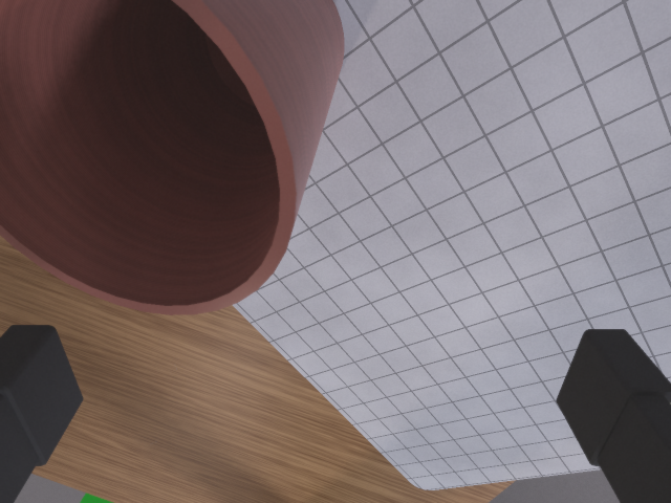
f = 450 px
- Could you estimate how far the point at column 277, row 319 is from the camera (centimeters)? Leave out the unit.
= 25.4
- Distance, the point at column 385, row 222 to the cup at column 161, row 140 (centimeters)? Leave out the unit.
= 9.9
- At what distance from the camera does the cup at column 161, row 140 appear (centimeters)? Leave out the unit.
= 14.1
- Who's closer to the camera, the point at column 432, row 171 or the point at column 217, row 319?
= point at column 432, row 171
- camera to the point at column 316, row 111 distance pls
Use centimeters. Leave out the unit.
= 9.8
